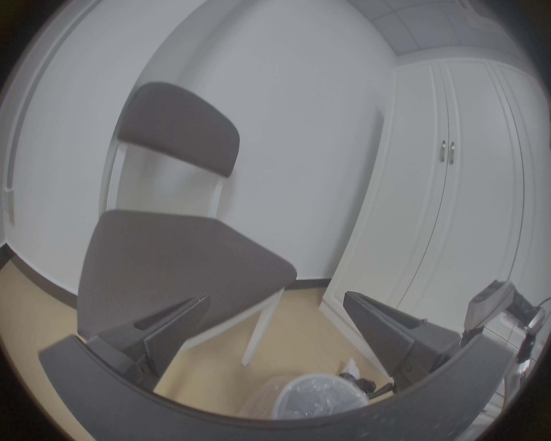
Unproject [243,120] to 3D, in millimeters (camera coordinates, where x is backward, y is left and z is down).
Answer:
(-580, 144, -451)

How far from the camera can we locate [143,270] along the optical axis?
144 millimetres

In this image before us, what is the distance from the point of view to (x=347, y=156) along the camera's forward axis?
0.896 m

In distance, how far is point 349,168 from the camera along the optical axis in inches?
36.66

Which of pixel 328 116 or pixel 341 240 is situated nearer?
pixel 328 116

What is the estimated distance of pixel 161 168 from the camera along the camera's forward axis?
1.608 feet

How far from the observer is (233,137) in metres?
0.479

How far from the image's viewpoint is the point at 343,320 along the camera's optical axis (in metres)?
0.699

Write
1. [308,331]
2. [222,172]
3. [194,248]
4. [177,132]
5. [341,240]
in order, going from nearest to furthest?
[194,248]
[177,132]
[222,172]
[308,331]
[341,240]

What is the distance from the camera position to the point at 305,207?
2.822 ft

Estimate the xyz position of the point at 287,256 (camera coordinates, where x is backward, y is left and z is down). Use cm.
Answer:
(-90.4, -7.3, 22.1)

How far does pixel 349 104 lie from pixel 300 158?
59.1cm

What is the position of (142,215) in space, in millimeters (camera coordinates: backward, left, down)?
(-286, 323, -12)

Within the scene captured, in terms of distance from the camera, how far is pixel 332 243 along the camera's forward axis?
41.83 inches

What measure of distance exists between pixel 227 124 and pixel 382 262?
88.1 cm

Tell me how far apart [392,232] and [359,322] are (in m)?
0.732

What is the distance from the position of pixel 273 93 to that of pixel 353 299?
842mm

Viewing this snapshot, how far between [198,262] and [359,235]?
79.2 centimetres

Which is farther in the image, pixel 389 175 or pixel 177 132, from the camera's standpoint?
pixel 389 175

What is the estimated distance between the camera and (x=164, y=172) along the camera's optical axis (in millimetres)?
501

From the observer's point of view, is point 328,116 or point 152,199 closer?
point 152,199

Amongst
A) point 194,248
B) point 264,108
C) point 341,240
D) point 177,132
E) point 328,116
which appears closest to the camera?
point 194,248

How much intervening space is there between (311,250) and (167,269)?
3.013 ft
